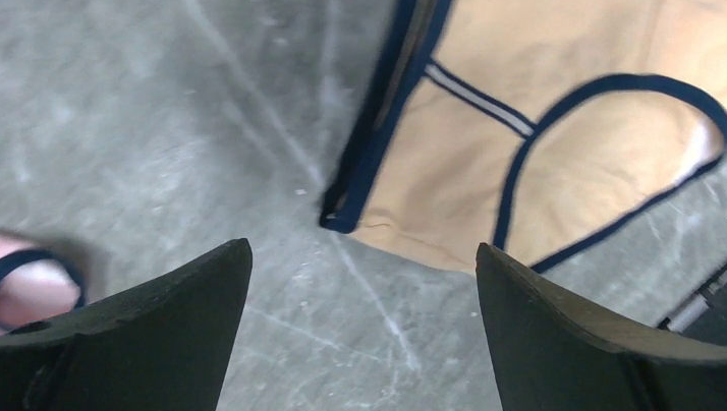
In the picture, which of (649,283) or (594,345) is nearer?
(594,345)

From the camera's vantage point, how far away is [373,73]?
19.6 centimetres

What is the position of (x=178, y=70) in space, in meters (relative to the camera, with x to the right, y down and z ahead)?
(-0.076, -0.055, 0.182)

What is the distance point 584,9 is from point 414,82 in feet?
0.295

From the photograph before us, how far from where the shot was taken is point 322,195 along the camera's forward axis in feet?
0.697

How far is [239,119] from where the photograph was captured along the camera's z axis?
0.193 m

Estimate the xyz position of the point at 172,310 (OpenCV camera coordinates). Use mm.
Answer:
(-41, 22, 95)

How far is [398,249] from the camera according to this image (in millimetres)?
230

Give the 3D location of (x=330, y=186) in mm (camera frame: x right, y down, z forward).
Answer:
(-16, -9, 212)

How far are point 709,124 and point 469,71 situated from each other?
0.150m

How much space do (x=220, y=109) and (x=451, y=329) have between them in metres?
0.174

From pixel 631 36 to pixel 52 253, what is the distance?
0.288 meters

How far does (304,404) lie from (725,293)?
0.948 feet

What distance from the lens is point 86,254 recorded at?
20.2 centimetres

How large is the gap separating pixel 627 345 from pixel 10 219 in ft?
0.750

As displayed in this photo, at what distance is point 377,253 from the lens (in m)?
0.230

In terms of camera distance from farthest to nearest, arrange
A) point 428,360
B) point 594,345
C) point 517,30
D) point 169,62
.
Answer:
1. point 428,360
2. point 517,30
3. point 169,62
4. point 594,345

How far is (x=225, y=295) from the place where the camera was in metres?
0.127

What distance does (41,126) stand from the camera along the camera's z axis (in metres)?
0.181

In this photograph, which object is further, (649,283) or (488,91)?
(649,283)

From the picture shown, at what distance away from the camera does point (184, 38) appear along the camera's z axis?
7.01 inches

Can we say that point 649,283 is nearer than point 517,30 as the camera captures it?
No

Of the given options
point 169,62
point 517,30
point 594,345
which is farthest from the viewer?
point 517,30
